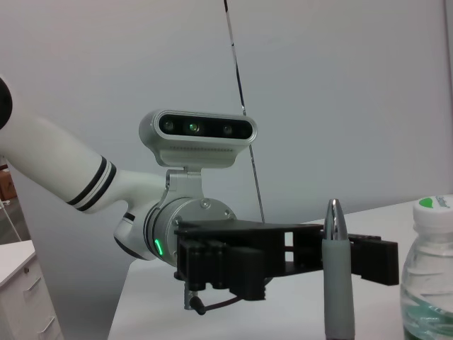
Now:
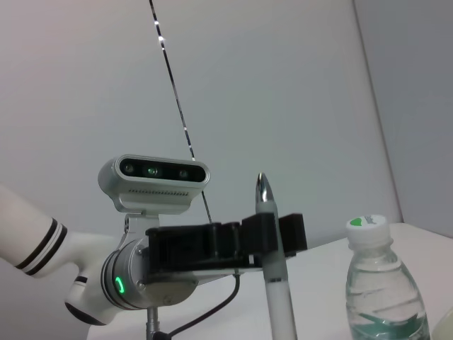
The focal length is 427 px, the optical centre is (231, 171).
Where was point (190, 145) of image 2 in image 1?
[242, 94]
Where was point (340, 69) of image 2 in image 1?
[413, 22]
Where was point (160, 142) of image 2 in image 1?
[212, 89]
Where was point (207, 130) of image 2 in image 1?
[261, 80]
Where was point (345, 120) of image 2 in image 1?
[412, 80]
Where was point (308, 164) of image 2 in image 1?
[365, 125]
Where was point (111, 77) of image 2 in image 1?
[167, 16]
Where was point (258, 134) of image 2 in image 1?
[315, 88]
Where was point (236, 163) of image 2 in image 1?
[287, 118]
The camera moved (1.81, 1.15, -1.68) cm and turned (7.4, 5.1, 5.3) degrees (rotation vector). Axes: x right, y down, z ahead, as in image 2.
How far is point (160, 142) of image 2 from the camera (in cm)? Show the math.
Match in image 1: (212, 89)
Lens distortion: small
With the camera's turn undone = (212, 89) rotated by (-7.4, -5.1, -5.3) degrees = (169, 148)
Parallax in x = 169 − 160 = 9 px, too small to triangulate
Depth ≈ 75.6 cm
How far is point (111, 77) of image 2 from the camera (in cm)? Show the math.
Match in image 1: (167, 16)
Lens distortion: small
With the camera's turn undone = (167, 16) rotated by (-7.4, -5.1, -5.3) degrees = (119, 82)
Parallax in x = 119 − 111 = 8 px, too small to triangulate
Depth ≈ 73.3 cm
